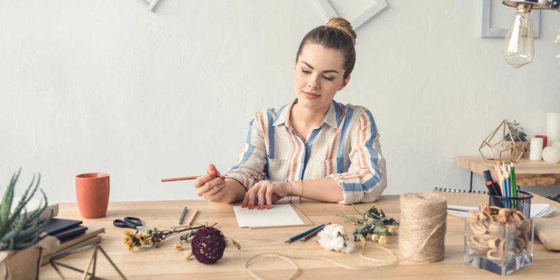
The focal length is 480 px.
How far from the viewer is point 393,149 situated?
2750 millimetres

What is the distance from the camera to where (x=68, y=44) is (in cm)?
249

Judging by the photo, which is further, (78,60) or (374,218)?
(78,60)

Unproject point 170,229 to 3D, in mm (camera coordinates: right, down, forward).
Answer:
(-253, 208, 1111)

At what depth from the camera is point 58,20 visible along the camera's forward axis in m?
2.48

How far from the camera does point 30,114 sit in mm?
2518

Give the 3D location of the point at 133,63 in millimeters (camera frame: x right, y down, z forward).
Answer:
(-776, -407, 2543)

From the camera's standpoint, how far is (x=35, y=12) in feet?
8.08

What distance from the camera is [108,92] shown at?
2547 mm

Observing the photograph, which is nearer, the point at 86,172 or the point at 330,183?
the point at 330,183

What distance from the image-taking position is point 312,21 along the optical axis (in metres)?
2.62

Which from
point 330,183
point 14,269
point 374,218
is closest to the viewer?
point 14,269

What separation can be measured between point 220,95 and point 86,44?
742 mm

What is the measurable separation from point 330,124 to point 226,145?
41.6 inches

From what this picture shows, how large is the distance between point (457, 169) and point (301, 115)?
1.43 metres

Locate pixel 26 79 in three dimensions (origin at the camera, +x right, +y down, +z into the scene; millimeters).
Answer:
(-1317, -312, 2494)

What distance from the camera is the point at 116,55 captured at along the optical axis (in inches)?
99.6

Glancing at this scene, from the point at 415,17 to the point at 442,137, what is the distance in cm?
70

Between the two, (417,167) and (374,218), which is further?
(417,167)

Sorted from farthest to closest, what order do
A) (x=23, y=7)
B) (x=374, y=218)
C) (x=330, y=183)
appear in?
(x=23, y=7) > (x=330, y=183) > (x=374, y=218)

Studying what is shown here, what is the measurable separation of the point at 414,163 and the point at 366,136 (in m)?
1.21

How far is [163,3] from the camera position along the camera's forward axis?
2.53 m

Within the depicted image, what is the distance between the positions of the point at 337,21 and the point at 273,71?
3.08 ft
